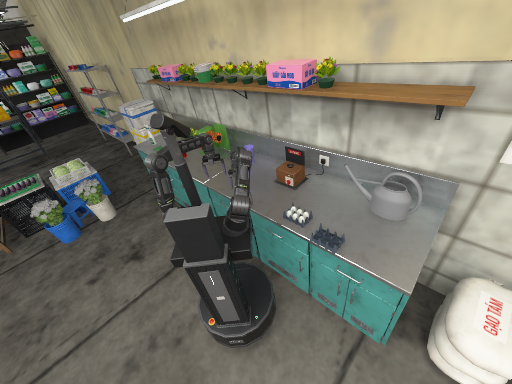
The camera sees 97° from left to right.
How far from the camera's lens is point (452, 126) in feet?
3.817

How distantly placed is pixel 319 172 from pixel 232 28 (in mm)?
1347

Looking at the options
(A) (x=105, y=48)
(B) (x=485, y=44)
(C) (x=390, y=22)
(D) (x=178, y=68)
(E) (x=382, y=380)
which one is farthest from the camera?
(A) (x=105, y=48)

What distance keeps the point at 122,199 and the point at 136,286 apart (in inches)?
70.16

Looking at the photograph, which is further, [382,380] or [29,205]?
[29,205]

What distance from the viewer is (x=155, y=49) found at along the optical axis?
270.5 centimetres

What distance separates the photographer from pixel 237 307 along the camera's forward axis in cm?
140.9

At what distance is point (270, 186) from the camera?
1843 millimetres

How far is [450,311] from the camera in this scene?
128.7cm

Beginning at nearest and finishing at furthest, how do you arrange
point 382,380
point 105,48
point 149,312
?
1. point 382,380
2. point 149,312
3. point 105,48

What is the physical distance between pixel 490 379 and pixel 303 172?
1.529m

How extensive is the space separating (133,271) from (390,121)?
2655 millimetres

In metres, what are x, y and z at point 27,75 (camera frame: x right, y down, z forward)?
(-6.345, -3.235, 6.247)

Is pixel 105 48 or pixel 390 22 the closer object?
pixel 390 22

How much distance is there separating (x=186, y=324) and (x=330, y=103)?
2044 millimetres

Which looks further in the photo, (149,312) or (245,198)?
(149,312)

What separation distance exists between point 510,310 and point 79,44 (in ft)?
22.699

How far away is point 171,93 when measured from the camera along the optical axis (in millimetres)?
2992

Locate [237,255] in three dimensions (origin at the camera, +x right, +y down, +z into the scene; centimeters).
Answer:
(-10.2, 35.0, 124.0)

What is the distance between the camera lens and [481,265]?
1432 millimetres

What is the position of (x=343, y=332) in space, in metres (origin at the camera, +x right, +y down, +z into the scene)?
(0.639, 1.026, 1.642)

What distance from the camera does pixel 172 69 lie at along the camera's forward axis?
7.653ft

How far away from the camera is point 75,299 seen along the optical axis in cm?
221.0
